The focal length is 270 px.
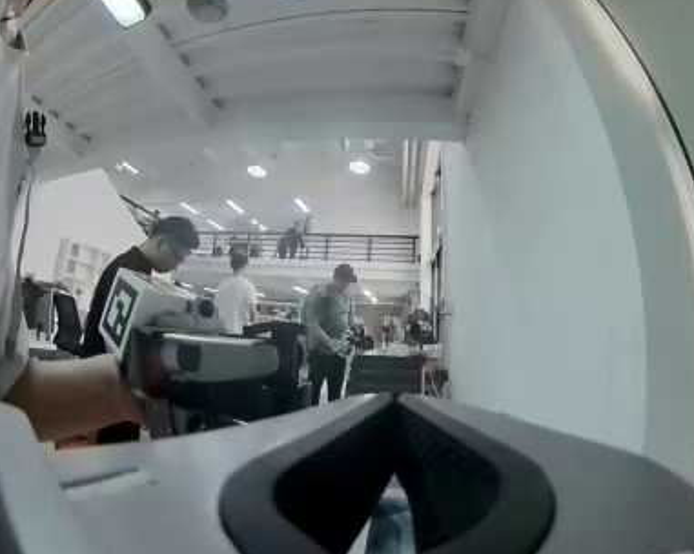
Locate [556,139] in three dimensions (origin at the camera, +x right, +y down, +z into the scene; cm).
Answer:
(56.9, -38.5, 57.2)

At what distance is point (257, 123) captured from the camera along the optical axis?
186.3cm

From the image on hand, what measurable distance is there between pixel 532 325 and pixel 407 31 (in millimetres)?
1642

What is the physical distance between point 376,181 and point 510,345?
4930mm

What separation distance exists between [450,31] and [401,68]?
15.58 inches

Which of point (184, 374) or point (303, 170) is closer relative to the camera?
point (184, 374)

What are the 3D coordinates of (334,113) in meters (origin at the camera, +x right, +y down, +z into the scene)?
(-0.117, -1.121, 1.739)

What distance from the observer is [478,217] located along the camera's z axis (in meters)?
1.427

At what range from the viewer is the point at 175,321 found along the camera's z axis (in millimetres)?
243

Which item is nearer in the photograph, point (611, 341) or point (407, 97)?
point (611, 341)

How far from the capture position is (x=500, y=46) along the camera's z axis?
2.976 ft

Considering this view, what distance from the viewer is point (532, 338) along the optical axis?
0.754 meters

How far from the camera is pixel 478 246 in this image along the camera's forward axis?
1444 millimetres

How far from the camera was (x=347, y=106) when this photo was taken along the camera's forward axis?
67.93 inches

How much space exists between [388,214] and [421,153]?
131.4cm

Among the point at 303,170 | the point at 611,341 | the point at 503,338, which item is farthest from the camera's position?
the point at 303,170

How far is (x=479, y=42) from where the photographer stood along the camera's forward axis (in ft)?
3.252

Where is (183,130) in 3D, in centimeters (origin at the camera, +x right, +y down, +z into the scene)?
(-138.1, -116.6, 198.4)

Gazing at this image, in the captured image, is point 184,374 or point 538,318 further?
point 538,318

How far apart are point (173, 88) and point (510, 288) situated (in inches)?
90.43

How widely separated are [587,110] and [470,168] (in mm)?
1250

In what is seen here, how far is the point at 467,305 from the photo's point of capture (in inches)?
65.55

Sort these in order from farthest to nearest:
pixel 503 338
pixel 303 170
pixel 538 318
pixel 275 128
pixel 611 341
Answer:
pixel 303 170 → pixel 275 128 → pixel 503 338 → pixel 538 318 → pixel 611 341
